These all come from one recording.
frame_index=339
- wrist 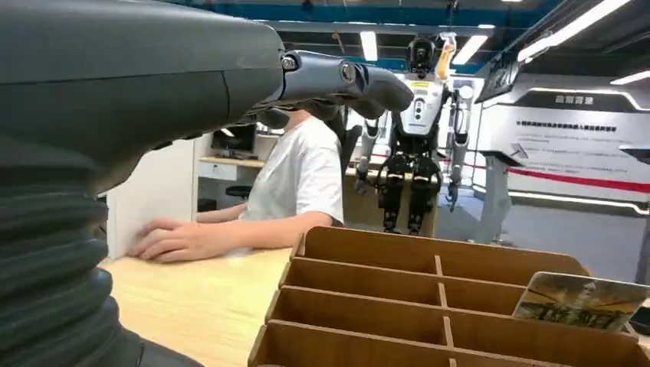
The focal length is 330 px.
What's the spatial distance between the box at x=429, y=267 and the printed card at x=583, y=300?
It's about 8.1 centimeters.
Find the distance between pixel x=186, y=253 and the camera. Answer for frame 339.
48.1 centimeters or so.
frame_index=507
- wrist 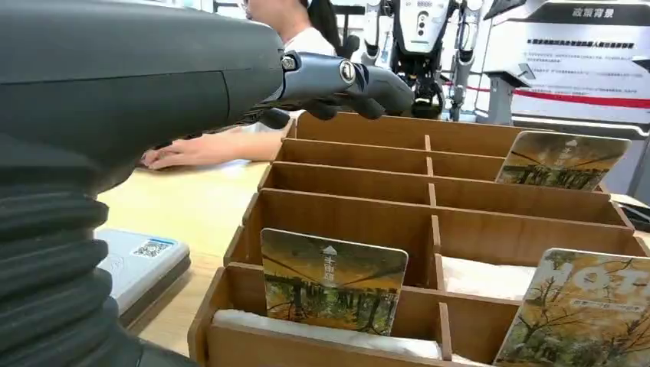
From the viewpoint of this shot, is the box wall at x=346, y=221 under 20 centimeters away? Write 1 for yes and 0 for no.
1
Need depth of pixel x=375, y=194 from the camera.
Close to 18.5 centimeters.
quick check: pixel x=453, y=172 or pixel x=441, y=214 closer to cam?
That would be pixel x=441, y=214.
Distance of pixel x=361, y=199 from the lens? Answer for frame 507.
About 16.5 centimeters.
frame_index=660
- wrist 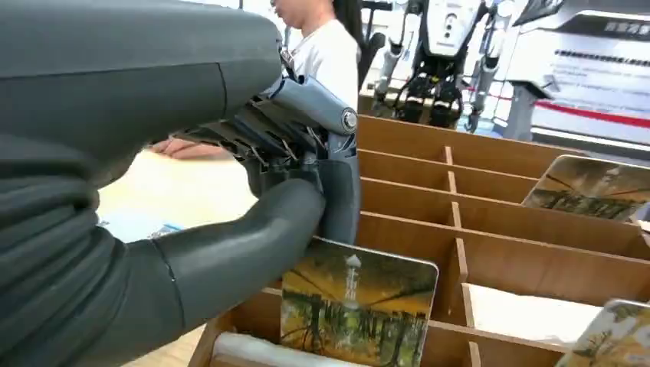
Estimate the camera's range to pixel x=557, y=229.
16.3 centimeters, roughly.
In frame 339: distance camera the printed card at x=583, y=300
The depth is 15.2 centimeters.
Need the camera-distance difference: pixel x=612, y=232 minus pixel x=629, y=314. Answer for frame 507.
Pixel x=612, y=232 sits 4.7 centimeters further back.
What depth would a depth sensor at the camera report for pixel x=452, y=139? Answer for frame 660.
Around 20.4 centimeters.
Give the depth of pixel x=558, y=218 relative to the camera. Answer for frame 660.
Pixel x=558, y=218 sits about 16.1 centimeters away.
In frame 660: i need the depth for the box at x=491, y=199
16.8 centimeters, roughly.
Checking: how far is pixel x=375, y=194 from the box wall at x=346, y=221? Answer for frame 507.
Best guess: 2.6 centimeters.
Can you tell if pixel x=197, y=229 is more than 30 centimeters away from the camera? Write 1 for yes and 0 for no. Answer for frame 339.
1
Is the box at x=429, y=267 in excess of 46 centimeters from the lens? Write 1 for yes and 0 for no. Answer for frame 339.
0
